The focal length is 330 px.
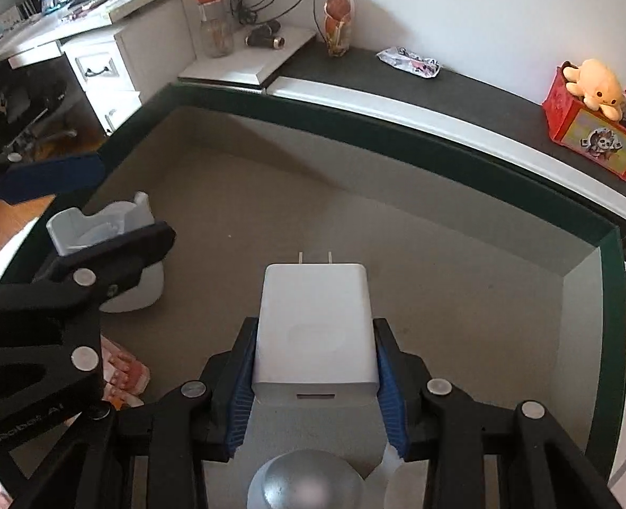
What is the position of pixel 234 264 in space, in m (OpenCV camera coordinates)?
(-0.041, 0.006, 0.169)

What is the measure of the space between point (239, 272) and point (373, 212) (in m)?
0.081

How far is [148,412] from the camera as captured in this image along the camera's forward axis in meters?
0.070

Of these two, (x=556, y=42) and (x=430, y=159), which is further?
(x=556, y=42)

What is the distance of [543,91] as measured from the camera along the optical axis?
751 millimetres

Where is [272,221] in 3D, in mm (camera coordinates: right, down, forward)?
(-23, -18, 182)

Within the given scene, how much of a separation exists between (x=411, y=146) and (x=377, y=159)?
0.066ft

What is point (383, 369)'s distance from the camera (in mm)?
92

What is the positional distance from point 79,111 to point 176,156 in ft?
6.734

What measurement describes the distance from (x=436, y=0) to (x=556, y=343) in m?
0.977

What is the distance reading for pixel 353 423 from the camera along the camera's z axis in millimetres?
128

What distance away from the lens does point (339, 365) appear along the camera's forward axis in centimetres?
9.7

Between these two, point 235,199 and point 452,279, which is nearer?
point 452,279

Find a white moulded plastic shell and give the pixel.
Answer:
[133,297]

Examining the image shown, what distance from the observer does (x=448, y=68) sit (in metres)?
0.857

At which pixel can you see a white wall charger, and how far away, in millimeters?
[313,323], 108 millimeters

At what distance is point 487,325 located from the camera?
149 mm

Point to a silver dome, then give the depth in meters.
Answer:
(305,498), 0.079 meters

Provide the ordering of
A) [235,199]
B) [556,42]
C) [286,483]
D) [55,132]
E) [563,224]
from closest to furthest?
[286,483] → [563,224] → [235,199] → [556,42] → [55,132]

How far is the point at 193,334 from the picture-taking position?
14.9 cm
